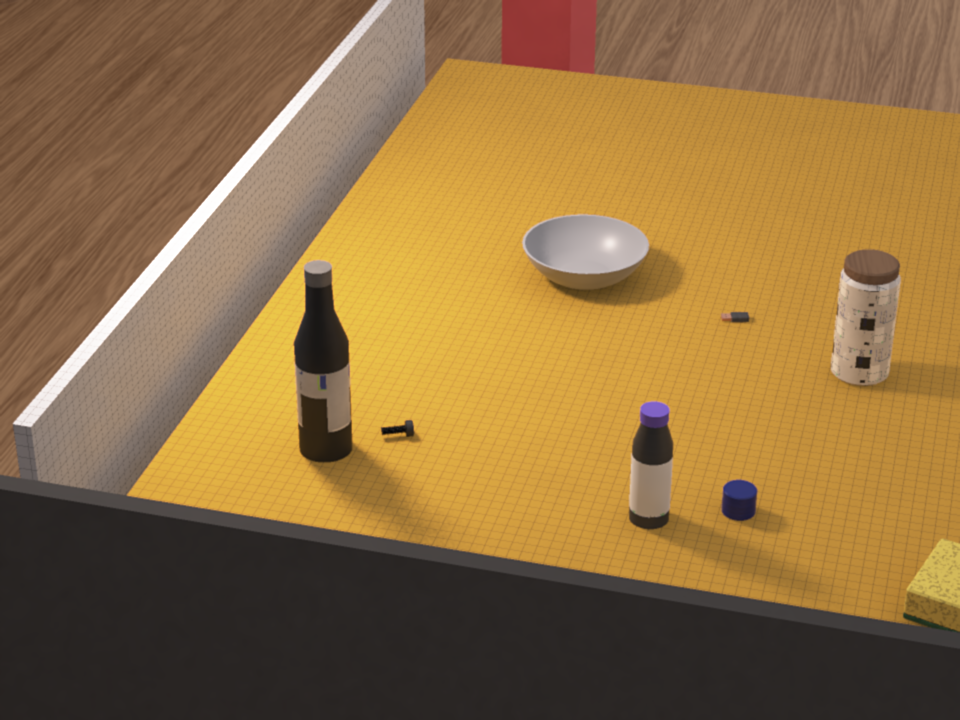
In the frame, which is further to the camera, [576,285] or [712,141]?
[712,141]

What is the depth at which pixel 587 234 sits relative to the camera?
2.65 metres

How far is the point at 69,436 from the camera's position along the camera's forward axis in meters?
2.12

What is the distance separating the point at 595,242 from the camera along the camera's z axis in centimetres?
265.2

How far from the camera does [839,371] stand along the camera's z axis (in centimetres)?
238.0

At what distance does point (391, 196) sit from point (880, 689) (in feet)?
4.48

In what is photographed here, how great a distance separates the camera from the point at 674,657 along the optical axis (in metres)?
1.65

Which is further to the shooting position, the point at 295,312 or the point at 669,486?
the point at 295,312

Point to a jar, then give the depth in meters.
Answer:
(866, 317), 2.326 meters

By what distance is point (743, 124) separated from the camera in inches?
118.58

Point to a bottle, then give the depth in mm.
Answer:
(651, 468), 2096 mm

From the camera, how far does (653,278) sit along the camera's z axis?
260.5 cm

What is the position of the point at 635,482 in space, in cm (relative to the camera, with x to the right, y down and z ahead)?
(16.3, 12.8, 211.5)

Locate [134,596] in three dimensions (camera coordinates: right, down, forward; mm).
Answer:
(-303, 208, 1773)

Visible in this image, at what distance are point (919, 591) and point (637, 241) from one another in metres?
0.77

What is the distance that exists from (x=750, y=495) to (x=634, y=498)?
0.12 meters

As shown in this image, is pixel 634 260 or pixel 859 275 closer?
pixel 859 275

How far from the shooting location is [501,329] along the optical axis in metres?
2.49

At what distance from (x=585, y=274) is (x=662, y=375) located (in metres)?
0.19
